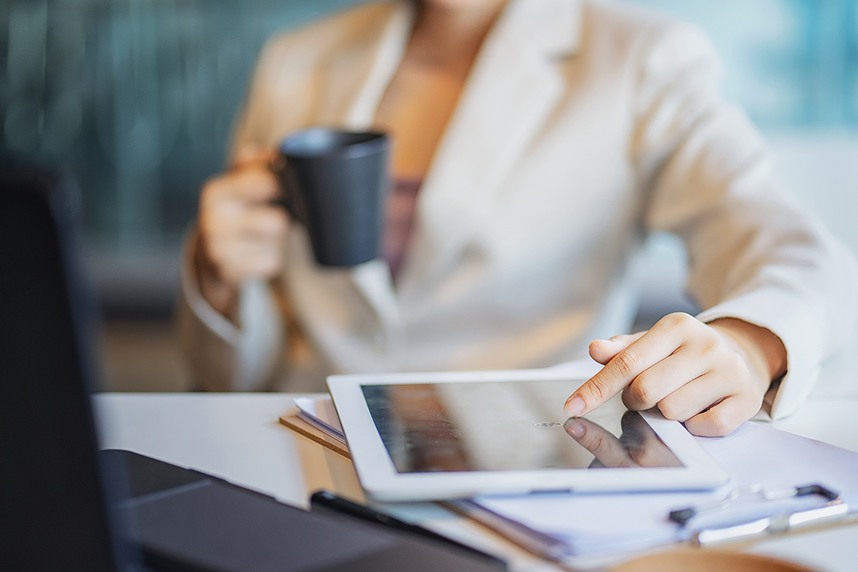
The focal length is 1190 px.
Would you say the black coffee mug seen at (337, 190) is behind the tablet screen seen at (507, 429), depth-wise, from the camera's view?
yep
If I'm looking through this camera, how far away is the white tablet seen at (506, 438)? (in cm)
about 75.0 centimetres
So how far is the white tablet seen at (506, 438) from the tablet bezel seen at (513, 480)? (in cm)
about 6.4 centimetres
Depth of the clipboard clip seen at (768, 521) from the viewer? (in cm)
about 67.3 centimetres
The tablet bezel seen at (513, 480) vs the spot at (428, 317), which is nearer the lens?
the tablet bezel seen at (513, 480)
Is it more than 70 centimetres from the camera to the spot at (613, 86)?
yep
